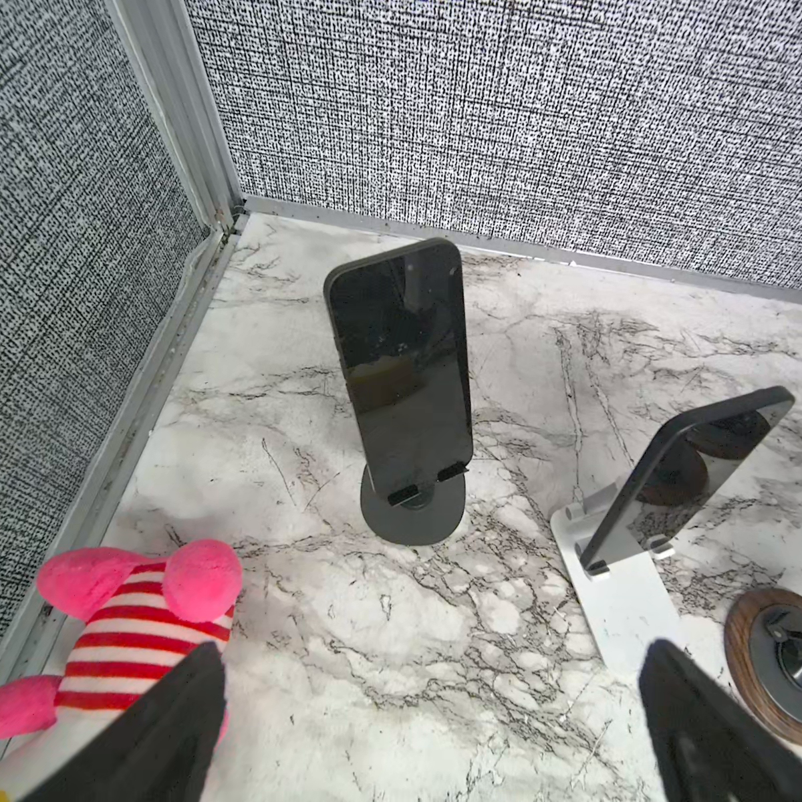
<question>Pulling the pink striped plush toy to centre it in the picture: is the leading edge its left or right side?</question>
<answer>Right</answer>
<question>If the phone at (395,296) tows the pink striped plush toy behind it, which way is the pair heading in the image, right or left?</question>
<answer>Right</answer>
